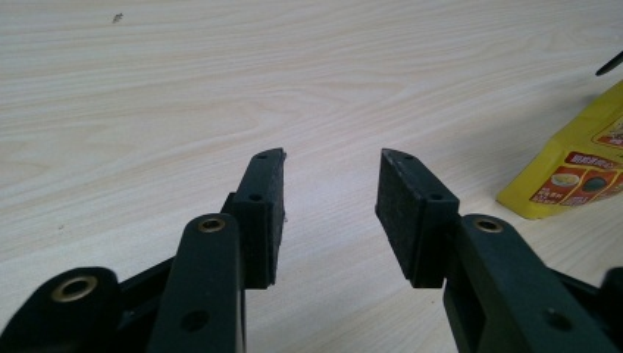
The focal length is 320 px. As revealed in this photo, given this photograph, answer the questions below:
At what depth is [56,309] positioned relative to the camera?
5.2 centimetres

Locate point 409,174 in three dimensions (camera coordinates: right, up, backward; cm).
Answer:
(2.8, 0.1, -9.2)

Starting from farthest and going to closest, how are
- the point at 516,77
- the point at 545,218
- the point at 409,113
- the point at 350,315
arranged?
the point at 516,77, the point at 409,113, the point at 545,218, the point at 350,315

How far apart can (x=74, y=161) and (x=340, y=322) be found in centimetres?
16.2

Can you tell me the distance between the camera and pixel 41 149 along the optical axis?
0.566 feet

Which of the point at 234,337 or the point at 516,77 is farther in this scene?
the point at 516,77

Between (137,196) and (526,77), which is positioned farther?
(526,77)

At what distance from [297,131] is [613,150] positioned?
0.165 m

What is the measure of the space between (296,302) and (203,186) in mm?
79

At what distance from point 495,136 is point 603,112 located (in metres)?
0.101

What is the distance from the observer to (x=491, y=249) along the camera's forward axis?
0.216ft

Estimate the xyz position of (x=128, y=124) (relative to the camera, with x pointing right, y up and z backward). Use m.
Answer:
(-0.111, 0.032, -0.192)

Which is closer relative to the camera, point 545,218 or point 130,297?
point 130,297

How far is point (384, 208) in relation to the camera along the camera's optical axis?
0.106 metres

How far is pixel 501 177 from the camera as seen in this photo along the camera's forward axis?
0.698ft

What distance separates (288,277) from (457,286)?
9.2 cm

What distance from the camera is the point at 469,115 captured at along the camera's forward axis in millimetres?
248

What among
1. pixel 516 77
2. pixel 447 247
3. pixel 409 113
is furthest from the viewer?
pixel 516 77

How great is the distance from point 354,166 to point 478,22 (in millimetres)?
274

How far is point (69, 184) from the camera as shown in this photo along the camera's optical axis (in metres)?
0.163

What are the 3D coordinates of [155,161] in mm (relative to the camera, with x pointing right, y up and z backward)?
(-88, 9, -179)

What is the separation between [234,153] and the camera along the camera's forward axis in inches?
7.50

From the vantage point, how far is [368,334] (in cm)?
14.2
